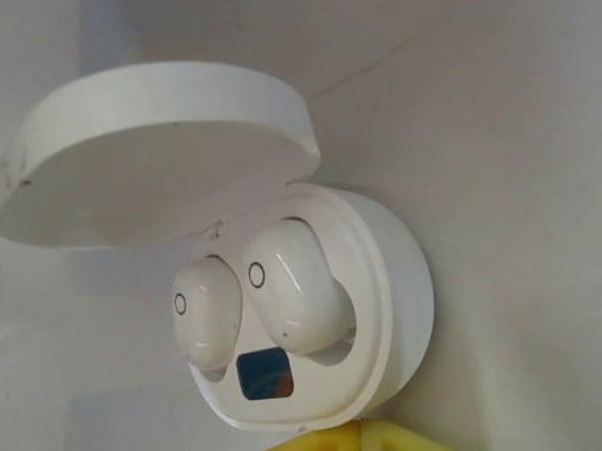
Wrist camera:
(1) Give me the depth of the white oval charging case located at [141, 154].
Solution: approximately 6.5 cm
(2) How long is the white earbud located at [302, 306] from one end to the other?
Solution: approximately 2.1 cm
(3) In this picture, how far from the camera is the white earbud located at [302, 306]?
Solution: approximately 7.5 cm
